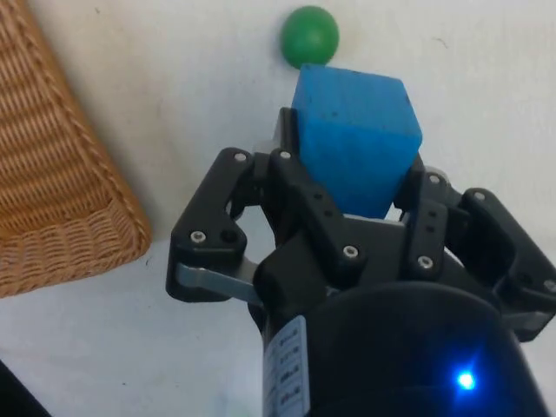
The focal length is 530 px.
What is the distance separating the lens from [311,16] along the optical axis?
36.3 centimetres

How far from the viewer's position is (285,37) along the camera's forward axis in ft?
1.227

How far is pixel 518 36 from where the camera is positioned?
1.338 ft

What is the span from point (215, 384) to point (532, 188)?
429mm

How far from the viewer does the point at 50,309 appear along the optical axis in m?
0.580

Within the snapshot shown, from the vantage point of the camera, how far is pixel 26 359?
0.630 metres

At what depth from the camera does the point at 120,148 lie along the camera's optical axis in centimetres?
46.0

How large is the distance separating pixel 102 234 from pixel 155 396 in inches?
11.72

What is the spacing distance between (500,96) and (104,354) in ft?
1.653

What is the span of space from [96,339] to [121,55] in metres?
0.344

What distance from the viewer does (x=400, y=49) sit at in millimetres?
412

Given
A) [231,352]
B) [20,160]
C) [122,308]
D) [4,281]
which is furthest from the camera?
[231,352]

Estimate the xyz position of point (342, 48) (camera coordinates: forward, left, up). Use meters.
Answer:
(0.410, -0.049, 0.131)

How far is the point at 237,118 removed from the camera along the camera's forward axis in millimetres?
444

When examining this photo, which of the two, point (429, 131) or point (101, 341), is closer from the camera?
point (429, 131)

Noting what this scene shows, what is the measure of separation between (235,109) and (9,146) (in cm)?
18.7

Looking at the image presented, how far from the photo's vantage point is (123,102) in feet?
1.425

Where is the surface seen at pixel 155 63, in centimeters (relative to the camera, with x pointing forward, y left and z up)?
(41.5, 9.7, 12.0)

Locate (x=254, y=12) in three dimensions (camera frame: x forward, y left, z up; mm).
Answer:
(393, 18, 152)

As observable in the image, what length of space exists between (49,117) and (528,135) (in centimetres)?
40.0

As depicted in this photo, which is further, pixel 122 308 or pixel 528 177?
pixel 122 308

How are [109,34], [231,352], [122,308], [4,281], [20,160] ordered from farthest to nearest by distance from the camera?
[231,352] → [122,308] → [4,281] → [20,160] → [109,34]

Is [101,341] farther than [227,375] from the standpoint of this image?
No
